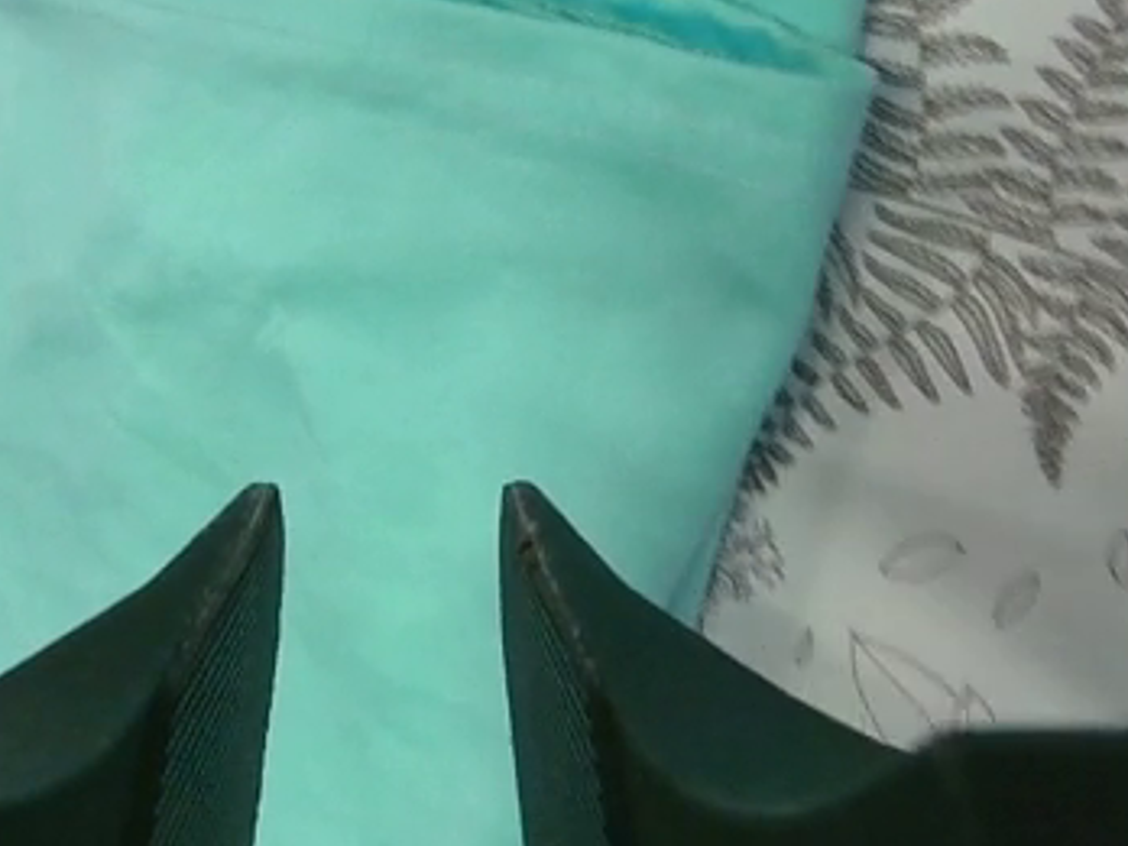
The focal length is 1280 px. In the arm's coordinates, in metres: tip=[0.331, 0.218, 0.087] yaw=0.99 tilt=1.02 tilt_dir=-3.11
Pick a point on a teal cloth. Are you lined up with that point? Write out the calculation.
Teal cloth: at (410, 121)
Where the gripper would land if lowered vertically: (640, 452)
Gap right in the picture ≈ -0.044 m
Gap up in the picture ≈ 0.050 m
Picture right, in the arm's axes = (cos(yaw), sin(yaw)) = (cos(0.99), sin(0.99)) = (0.549, 0.836)
Picture up, in the arm's axes = (-sin(yaw), cos(yaw)) = (-0.836, 0.549)
Move = gap right × picture right + gap up × picture up = -0.044 × (0.549, 0.836) + 0.050 × (-0.836, 0.549) = (-0.066, -0.009) m
New position = tip + move = (0.331, 0.218) + (-0.066, -0.009) = (0.265, 0.209) m
Length of the move = √((-0.066)² + (-0.009)²) = 0.067 m
Lined up (within 0.02 m)? 0.067 ≥ 0.02, so no
